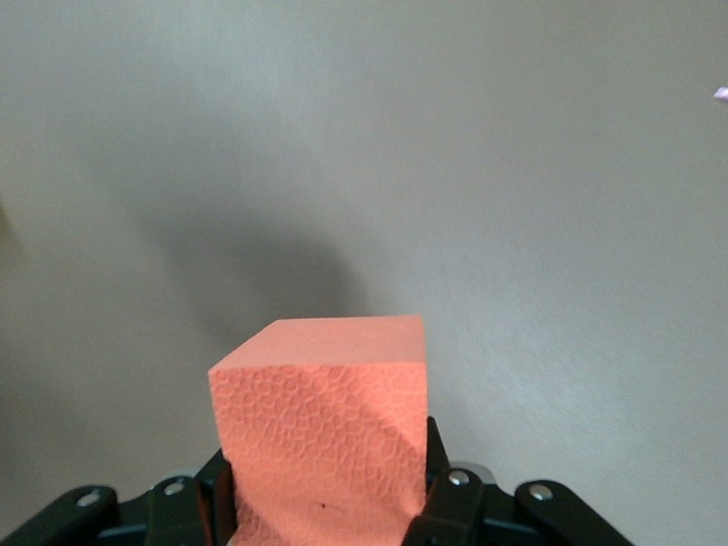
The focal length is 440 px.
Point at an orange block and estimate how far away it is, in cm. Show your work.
Pixel: (320, 400)
Opposite edges: (220, 435), (426, 430)
Span in pixels = √((426 − 220)² + (435 − 430)²) = 206 px
Real span ≈ 5.6 cm
Depth = focal length × real span ÷ span in pixels = 440 × 5.6 ÷ 206 = 12.0 cm
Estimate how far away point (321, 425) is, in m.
0.12
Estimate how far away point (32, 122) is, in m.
0.28
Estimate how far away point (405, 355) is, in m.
0.12
